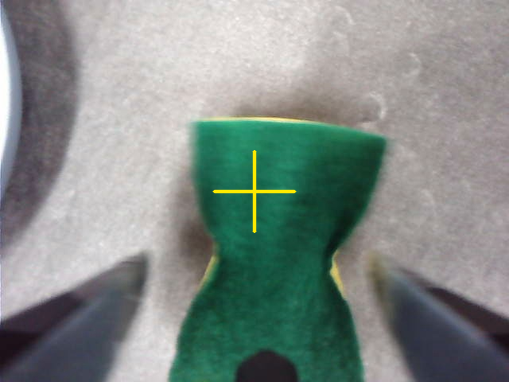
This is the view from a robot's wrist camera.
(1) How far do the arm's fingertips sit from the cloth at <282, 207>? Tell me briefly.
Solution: Distance is 28 millimeters.
